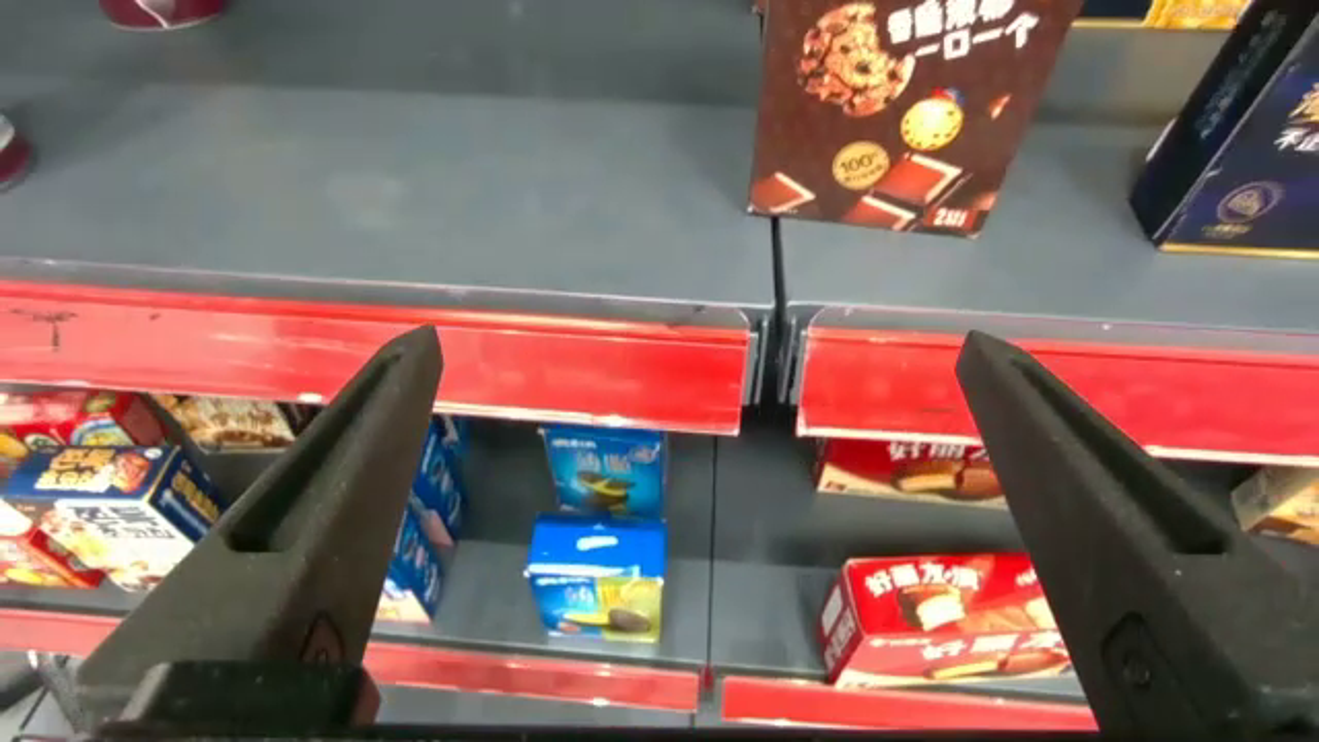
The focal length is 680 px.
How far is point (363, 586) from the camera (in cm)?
9.0
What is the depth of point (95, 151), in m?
0.310
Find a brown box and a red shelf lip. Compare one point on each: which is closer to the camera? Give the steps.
Brown box: pixel (903, 81), depth ≈ 21.7 cm
Red shelf lip: pixel (538, 367), depth ≈ 24.5 cm
Comparison: 21.7 < 24.5
Answer: brown box
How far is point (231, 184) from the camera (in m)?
0.291
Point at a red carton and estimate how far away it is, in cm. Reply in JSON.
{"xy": [932, 619], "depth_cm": 46.0}
